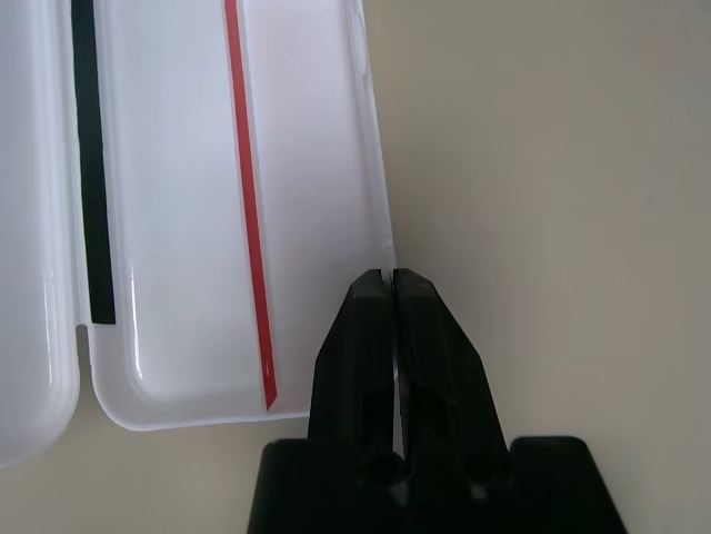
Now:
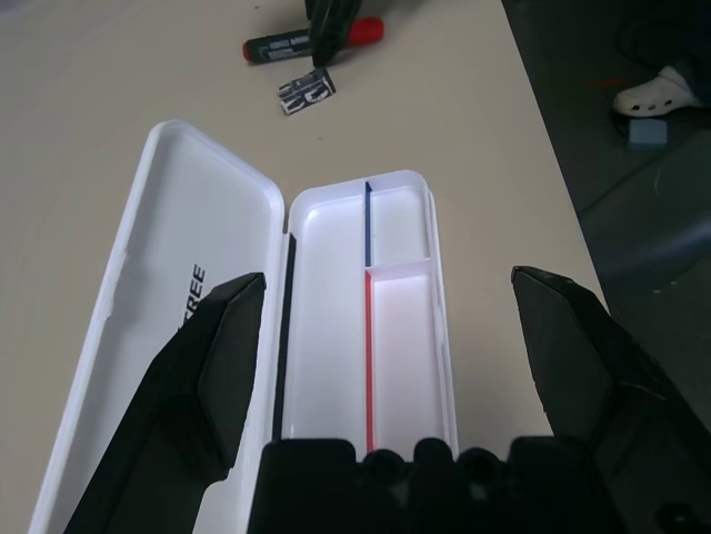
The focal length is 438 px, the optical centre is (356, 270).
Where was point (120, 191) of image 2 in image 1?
out of view
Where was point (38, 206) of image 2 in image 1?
out of view
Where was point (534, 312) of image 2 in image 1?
on the gripper
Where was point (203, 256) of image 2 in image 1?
out of view
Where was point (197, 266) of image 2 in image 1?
out of view
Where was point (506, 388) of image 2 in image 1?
[593, 173]
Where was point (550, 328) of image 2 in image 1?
on the gripper
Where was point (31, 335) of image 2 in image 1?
out of view
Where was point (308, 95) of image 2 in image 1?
out of view
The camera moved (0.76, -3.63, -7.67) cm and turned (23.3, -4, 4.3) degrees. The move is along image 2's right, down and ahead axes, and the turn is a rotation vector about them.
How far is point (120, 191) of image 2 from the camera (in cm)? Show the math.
Same point in image 1: out of view, so can't triangulate
Estimated depth ≈ 34.6 cm
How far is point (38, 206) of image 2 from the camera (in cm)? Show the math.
Same point in image 1: out of view, so can't triangulate
Estimated depth ≈ 36.9 cm
